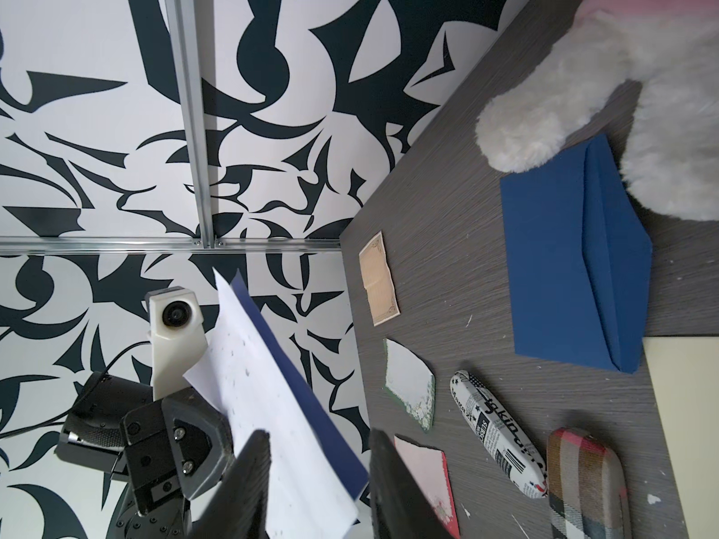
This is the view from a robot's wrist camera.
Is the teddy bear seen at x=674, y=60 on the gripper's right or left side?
Right, judging by the image.
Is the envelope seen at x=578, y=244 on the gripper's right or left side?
Right, judging by the image.
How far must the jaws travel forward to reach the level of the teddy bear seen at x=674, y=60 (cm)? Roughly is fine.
Approximately 18 centimetres.
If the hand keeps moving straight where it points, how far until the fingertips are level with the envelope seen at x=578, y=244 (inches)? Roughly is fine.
9 inches ahead.
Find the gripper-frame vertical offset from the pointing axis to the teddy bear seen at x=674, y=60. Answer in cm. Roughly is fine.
It's 12 centimetres up in the gripper's frame.
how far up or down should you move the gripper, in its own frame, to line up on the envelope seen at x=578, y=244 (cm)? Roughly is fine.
The gripper should go 3 centimetres down.
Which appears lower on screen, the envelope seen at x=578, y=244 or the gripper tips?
In the frame, the gripper tips appear lower than the envelope seen at x=578, y=244.
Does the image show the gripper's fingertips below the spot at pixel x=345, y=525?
No.
